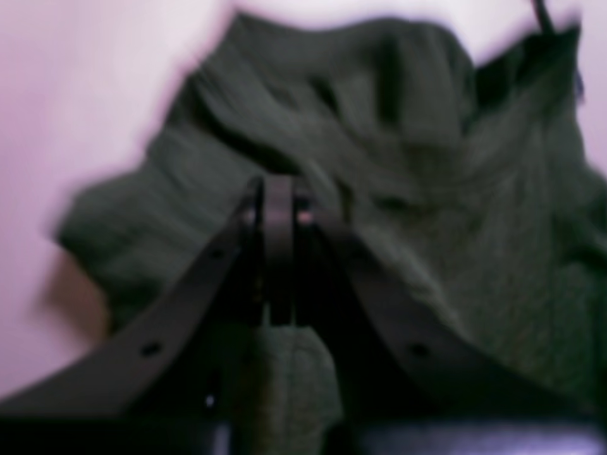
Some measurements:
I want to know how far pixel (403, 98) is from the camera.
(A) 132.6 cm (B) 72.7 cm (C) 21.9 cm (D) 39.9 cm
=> C
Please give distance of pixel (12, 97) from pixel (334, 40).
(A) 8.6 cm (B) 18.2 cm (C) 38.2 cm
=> B
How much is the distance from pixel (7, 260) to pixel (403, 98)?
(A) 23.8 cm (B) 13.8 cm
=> A
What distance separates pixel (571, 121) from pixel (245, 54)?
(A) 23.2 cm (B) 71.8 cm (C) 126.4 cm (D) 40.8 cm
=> A
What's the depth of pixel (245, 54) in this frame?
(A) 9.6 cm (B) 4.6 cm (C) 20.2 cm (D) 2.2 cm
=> C
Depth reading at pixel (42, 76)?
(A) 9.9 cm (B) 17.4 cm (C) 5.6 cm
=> B
